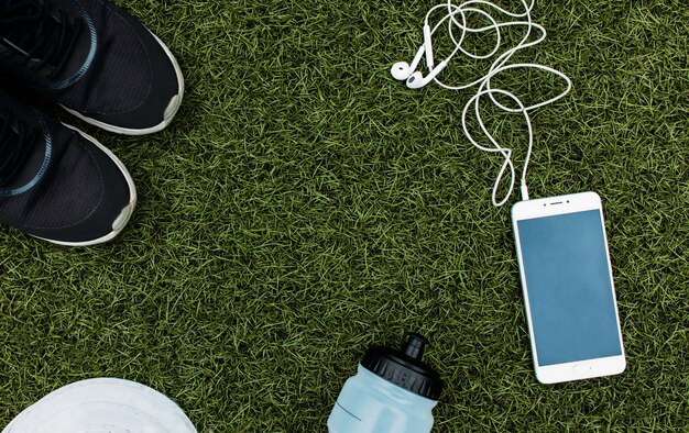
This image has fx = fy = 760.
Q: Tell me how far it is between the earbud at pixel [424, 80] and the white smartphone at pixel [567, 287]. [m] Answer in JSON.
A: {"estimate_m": 0.209}
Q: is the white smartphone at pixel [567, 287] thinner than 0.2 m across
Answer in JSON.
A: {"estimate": true}
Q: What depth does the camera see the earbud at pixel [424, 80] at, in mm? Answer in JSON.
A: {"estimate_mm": 636}
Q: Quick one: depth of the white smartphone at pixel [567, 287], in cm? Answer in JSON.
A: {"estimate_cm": 63.2}
